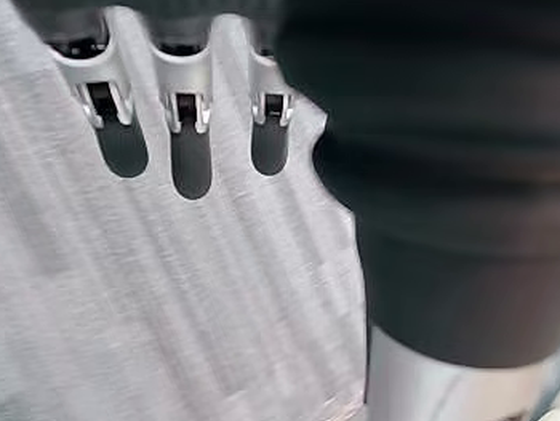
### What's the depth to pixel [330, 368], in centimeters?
Roughly 73.4 cm.

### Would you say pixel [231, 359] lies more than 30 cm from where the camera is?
yes

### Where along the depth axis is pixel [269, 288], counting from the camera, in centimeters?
Looks like 70.6 cm.

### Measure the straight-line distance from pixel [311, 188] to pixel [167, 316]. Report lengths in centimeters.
Looks like 30.6 cm.

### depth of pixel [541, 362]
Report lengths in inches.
Roughly 2.9 in from the viewpoint.

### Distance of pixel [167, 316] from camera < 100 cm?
yes

